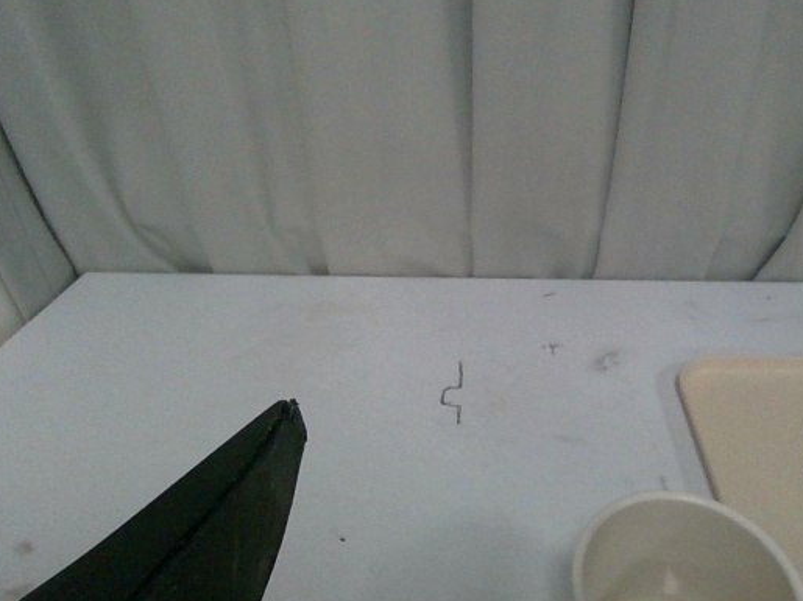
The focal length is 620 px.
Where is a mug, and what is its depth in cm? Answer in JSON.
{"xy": [691, 578], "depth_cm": 31.8}
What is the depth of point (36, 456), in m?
0.427
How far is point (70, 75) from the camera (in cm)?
50.3
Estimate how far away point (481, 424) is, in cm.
45.6
